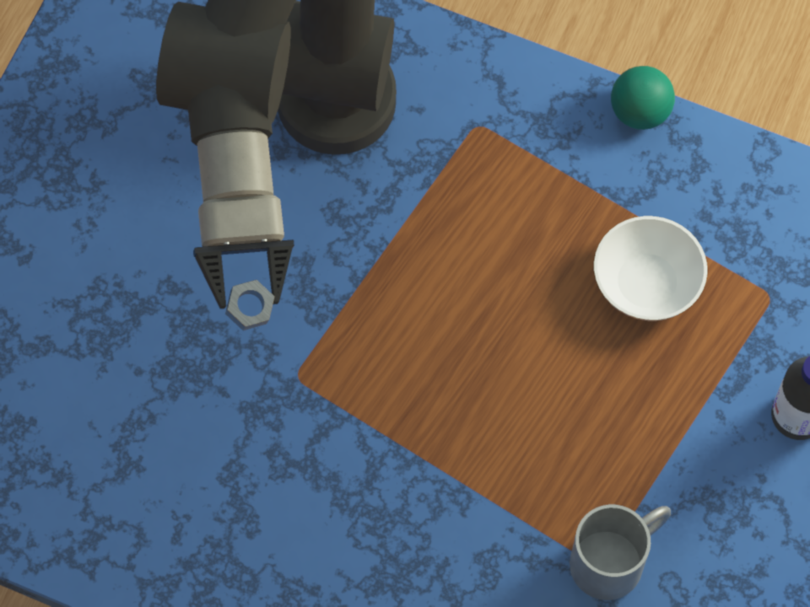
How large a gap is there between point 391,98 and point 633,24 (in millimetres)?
910

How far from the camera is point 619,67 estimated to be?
3.47 meters

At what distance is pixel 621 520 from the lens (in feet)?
8.11

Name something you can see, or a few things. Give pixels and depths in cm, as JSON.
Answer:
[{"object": "ball", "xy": [642, 97], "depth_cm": 263.3}, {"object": "mug", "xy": [612, 550], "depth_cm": 250.5}]

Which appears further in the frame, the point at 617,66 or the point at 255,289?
the point at 617,66

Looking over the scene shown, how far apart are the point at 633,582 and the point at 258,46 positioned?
63.4cm

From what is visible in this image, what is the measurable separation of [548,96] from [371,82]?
23.5 centimetres

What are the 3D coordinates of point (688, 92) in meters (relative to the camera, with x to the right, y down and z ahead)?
(0.383, -0.285, 3.454)

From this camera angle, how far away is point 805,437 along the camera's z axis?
8.372 ft

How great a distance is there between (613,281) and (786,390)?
0.758 ft

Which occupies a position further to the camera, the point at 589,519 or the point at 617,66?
the point at 617,66

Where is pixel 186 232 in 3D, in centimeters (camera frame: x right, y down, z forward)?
(-22.5, -7.3, 263.7)

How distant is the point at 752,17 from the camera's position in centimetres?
350.0

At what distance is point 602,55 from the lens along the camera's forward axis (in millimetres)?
3474

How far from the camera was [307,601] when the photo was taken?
2.49m

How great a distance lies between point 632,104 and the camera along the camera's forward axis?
263.7 centimetres

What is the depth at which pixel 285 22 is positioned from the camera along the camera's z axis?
231.7 centimetres

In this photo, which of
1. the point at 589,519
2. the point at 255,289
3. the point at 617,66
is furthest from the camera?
the point at 617,66
